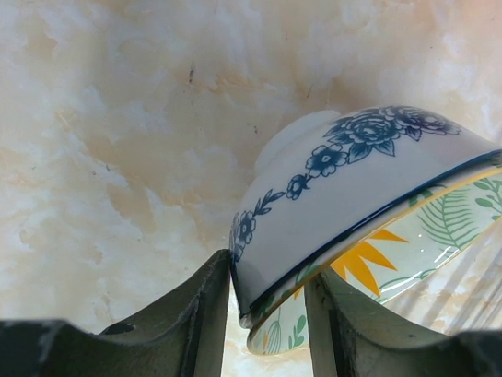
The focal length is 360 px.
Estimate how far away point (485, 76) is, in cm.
19.7
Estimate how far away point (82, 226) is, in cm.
16.8
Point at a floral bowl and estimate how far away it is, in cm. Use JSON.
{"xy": [337, 175], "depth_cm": 10.4}
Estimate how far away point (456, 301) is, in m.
0.250
